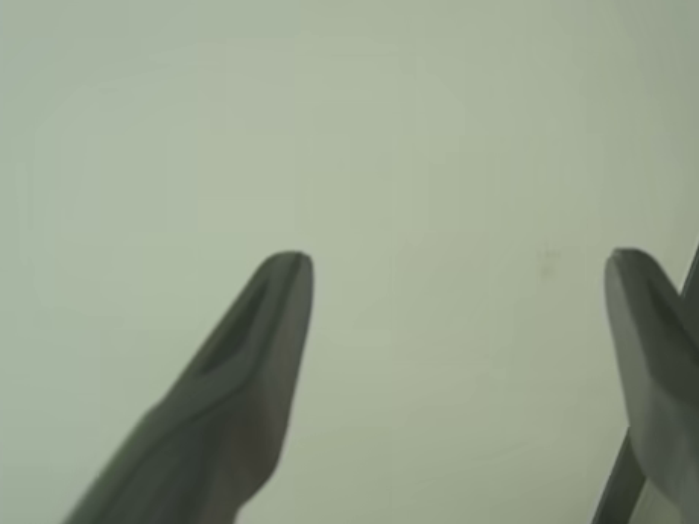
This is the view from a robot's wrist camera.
- the spot at (126, 25) or the spot at (134, 395) farther away: the spot at (134, 395)
- depth at the spot at (485, 170): 658 mm
- the spot at (664, 239) observed depth: 706 mm
- the spot at (190, 108) depth estimate: 614 mm
